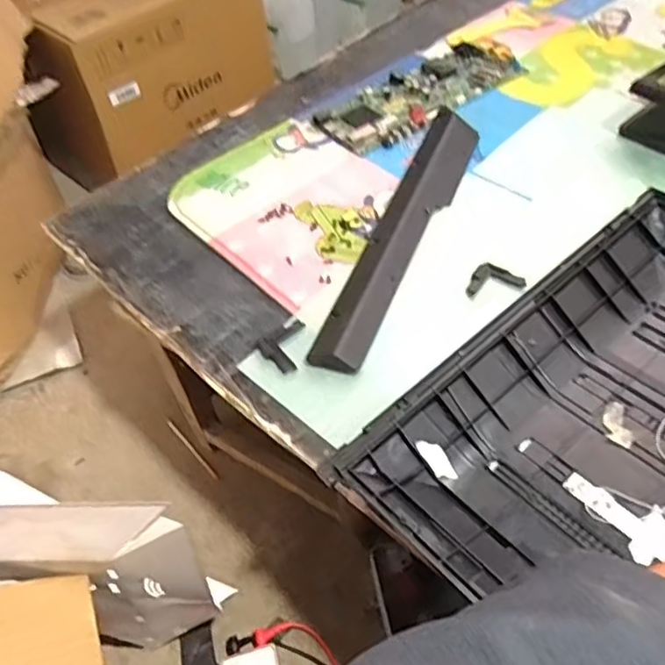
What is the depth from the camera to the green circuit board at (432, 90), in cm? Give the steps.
Opposite edges: (335, 142), (506, 46)
Real size parallel to the image plane ≈ 24.9 cm
Apparent size = √((506 - 335)² + (142 - 46)²) = 196 px
Focal length ≈ 600 px
Depth = focal length · real size / apparent size = 600 · 24.9 / 196 = 76.2 cm
